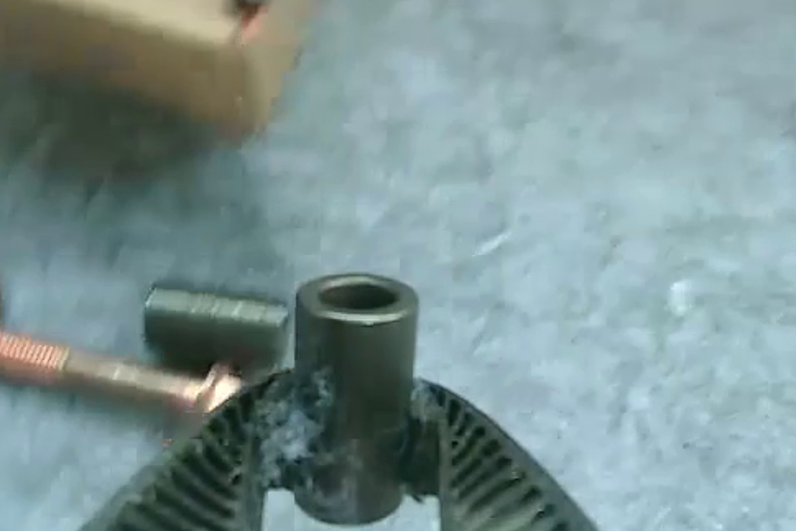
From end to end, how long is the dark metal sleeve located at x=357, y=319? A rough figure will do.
That's around 4 cm.

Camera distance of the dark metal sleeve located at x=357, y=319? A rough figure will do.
Its depth is about 10 cm.

